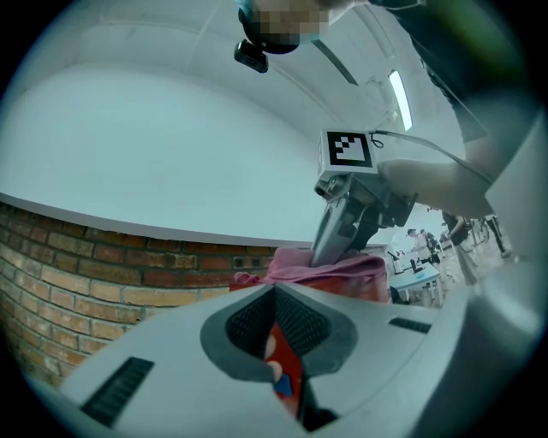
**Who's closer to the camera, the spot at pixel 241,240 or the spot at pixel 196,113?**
The spot at pixel 241,240 is the nearer one.

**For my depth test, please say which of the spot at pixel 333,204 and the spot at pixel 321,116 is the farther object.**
The spot at pixel 321,116 is more distant.

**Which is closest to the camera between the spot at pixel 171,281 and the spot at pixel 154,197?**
The closer one is the spot at pixel 154,197.

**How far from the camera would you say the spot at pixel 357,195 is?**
The camera is 13.7 centimetres from the spot at pixel 357,195.

